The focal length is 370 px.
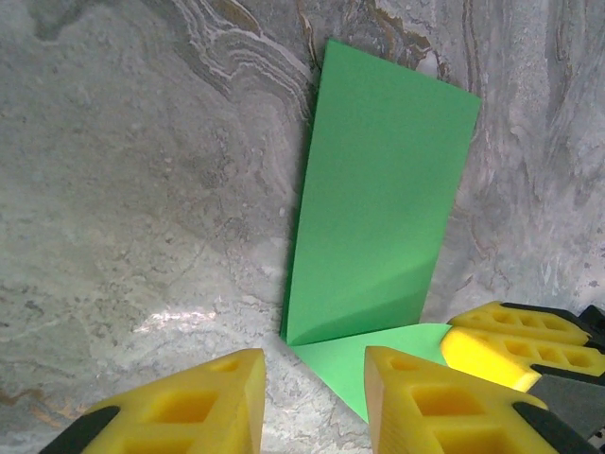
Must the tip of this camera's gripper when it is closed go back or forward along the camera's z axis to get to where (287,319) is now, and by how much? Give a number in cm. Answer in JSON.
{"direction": "forward", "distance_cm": 4.2}

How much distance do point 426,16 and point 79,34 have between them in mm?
125

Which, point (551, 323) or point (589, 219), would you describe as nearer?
point (551, 323)

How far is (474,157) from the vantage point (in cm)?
20.7

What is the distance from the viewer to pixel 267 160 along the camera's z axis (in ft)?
0.36

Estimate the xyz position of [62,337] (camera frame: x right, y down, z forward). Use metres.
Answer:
(-0.057, 0.026, 0.086)

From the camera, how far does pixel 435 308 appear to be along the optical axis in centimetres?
22.7

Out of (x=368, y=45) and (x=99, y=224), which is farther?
(x=368, y=45)

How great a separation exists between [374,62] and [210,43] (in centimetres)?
6.2

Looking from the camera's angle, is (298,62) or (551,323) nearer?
(298,62)

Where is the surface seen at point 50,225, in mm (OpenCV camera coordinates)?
(-54, 0, 78)

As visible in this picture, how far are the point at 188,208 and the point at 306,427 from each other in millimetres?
120

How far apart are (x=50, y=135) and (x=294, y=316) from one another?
0.307ft

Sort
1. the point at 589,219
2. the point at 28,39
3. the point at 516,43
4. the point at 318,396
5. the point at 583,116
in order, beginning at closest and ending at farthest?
the point at 28,39
the point at 318,396
the point at 516,43
the point at 583,116
the point at 589,219

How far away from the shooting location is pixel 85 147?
0.257ft

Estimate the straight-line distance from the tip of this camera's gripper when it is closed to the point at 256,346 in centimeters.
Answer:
4.2

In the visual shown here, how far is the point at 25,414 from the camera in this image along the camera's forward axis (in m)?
0.08

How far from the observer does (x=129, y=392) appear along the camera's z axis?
6.9 centimetres

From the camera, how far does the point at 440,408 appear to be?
73 mm

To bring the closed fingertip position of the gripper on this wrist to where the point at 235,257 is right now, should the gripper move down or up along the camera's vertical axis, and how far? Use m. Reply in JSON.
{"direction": "up", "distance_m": 0.026}

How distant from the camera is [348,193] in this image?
0.450 ft

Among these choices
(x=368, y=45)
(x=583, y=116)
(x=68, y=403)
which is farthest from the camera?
(x=583, y=116)

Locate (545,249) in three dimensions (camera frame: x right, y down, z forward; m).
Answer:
(0.248, 0.022, 0.381)

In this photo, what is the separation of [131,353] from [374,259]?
0.10 meters

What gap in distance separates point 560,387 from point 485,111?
13.9 centimetres

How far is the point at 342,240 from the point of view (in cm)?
14.1

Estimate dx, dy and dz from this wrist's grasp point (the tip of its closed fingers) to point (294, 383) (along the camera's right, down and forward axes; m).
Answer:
(-0.006, 0.029, 0.058)
